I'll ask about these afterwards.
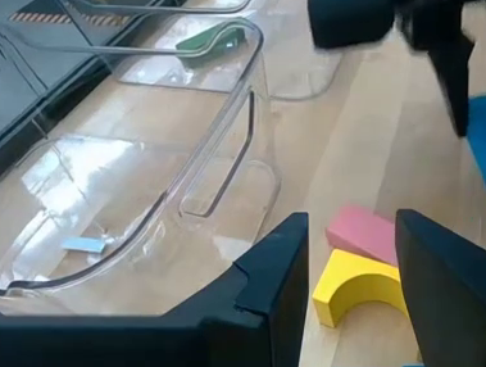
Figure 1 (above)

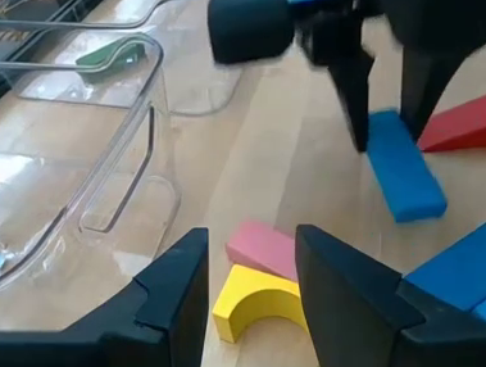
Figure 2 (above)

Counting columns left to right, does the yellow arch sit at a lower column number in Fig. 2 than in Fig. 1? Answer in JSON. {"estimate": "yes"}
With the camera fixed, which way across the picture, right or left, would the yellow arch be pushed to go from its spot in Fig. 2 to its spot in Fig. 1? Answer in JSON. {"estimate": "right"}
